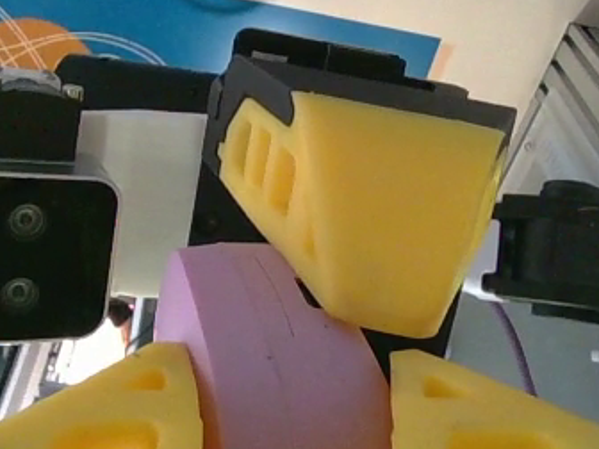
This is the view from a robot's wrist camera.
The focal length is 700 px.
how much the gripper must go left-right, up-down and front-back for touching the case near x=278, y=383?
left: 0 cm; up: 1 cm; back: 1 cm
